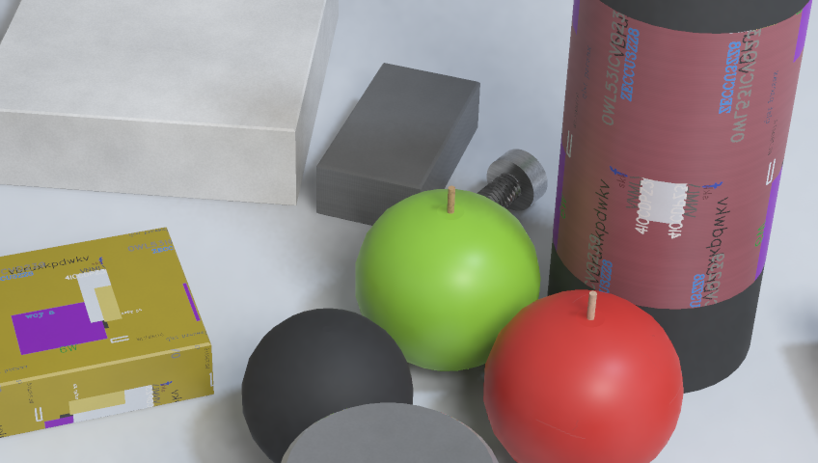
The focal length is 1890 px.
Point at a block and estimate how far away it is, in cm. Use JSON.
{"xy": [396, 143], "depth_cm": 74.6}
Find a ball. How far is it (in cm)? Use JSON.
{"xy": [318, 374], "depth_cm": 59.7}
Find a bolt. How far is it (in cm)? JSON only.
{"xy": [515, 180], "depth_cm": 74.2}
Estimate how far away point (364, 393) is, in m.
0.598
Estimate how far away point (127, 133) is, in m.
0.737
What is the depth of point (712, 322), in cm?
65.3
